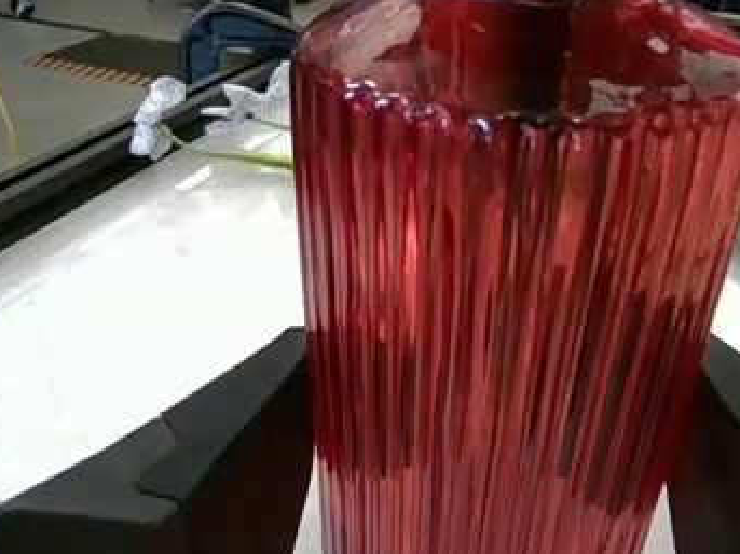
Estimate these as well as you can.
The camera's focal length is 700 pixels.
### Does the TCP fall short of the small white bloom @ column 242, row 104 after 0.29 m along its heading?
no

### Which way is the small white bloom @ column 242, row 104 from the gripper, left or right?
left

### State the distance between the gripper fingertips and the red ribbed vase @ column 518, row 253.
4.7 cm

